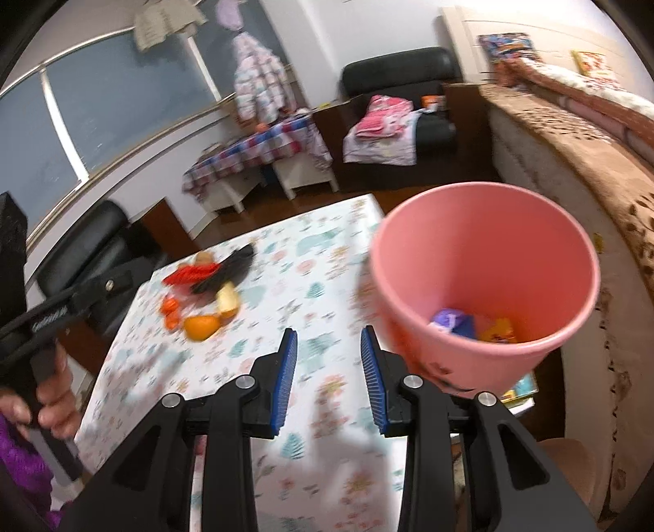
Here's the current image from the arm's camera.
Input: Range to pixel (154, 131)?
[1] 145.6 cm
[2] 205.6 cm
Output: [1]
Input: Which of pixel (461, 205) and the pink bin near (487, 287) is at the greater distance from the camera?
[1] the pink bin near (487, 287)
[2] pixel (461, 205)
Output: [1]
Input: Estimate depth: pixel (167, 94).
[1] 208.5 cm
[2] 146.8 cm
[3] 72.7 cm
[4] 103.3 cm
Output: [2]
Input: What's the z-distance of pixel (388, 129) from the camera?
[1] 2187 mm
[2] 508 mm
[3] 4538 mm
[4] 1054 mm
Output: [4]
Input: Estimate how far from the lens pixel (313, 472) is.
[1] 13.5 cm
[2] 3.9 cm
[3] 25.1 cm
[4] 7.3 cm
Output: [1]
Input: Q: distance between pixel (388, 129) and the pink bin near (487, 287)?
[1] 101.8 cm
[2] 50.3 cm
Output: [1]
